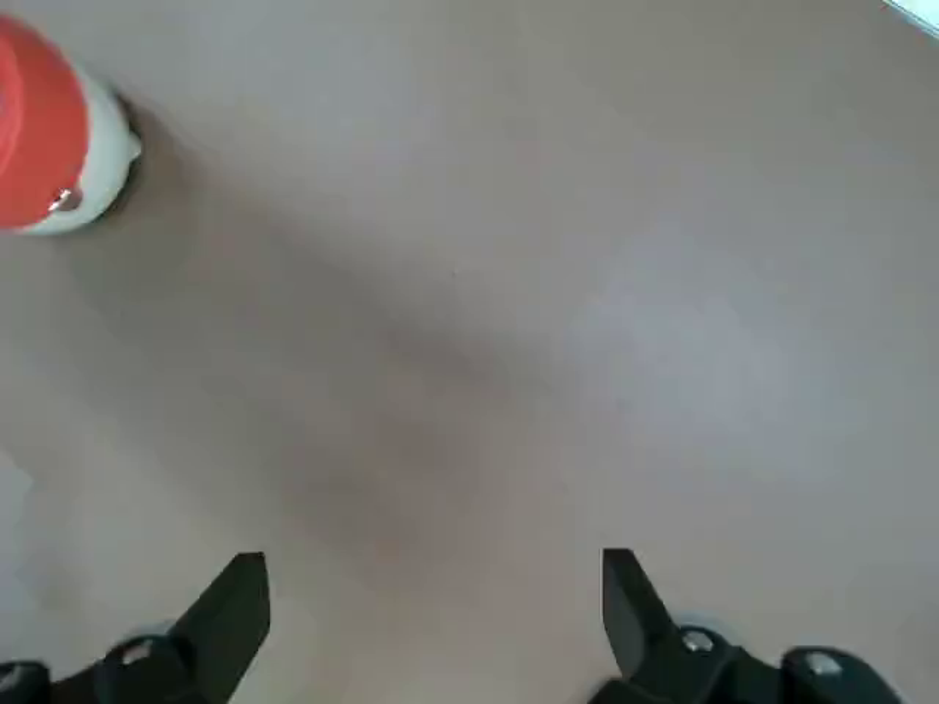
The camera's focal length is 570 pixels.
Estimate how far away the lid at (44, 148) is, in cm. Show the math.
True size ≈ 14.8 cm
Endpoints: (44, 40), (44, 219)
Apparent size = 219 - 40 = 179 px
Depth = focal length · true size / apparent size = 570 · 14.8 / 179 = 47.1 cm
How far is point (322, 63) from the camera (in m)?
0.544
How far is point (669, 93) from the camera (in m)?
0.478
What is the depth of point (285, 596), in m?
0.567
